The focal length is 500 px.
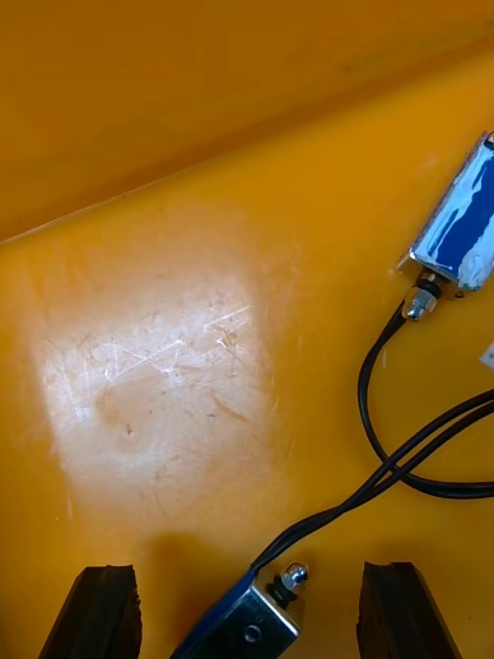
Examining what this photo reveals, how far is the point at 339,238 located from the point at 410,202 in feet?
0.060

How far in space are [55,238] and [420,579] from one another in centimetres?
11.4

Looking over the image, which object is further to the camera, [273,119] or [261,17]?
[273,119]

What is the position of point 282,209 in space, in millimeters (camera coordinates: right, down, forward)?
(8, -29, 121)

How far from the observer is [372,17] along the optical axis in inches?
3.77

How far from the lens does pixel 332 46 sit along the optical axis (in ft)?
0.328

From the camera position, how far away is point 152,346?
0.402 ft

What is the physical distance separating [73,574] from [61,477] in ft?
0.078

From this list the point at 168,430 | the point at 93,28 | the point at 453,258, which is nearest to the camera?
the point at 93,28

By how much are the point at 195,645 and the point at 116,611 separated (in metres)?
0.020

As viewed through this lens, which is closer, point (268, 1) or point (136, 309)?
point (268, 1)

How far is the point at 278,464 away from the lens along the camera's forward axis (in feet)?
0.380

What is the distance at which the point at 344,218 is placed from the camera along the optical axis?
11.8 centimetres

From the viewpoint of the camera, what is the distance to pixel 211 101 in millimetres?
104

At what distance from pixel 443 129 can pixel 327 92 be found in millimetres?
29

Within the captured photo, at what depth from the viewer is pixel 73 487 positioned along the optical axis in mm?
122

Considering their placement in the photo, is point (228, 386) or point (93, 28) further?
point (228, 386)

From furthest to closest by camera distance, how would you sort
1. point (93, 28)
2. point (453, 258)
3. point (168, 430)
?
point (168, 430)
point (453, 258)
point (93, 28)

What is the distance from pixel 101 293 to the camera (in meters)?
0.125

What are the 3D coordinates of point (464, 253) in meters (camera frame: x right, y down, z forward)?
(0.043, -0.015, 0.100)

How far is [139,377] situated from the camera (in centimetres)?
12.2

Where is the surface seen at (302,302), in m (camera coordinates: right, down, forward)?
(0.013, -0.006, 0.118)
